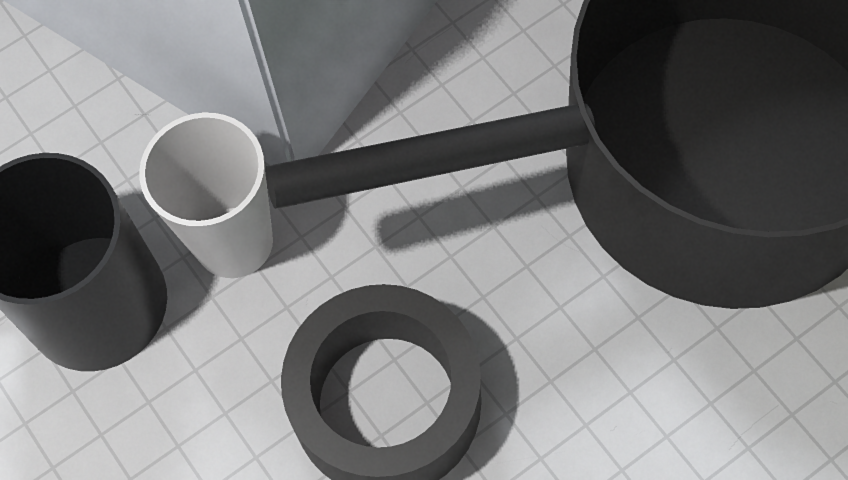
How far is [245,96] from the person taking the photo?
2.574 feet

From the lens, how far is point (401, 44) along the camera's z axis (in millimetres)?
889

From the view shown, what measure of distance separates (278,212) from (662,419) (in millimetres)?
257

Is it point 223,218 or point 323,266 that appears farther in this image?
point 323,266

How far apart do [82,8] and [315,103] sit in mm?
150

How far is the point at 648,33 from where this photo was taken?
881 mm

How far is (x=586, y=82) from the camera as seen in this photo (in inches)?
33.63

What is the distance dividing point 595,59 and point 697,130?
76 mm

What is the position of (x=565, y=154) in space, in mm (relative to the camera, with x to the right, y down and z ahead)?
(86, -52, 858)

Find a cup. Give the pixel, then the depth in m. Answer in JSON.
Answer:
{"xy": [209, 186], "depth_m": 0.823}

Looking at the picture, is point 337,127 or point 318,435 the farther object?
point 337,127

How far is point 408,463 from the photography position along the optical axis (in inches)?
29.16

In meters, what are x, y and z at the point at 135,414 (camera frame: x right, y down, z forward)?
(-0.164, 0.099, 0.807)

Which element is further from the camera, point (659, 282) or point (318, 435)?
point (659, 282)

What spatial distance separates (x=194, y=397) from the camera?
2.657 ft

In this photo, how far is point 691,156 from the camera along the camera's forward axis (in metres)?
0.85

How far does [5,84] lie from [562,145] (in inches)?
14.68

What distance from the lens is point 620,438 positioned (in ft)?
2.59
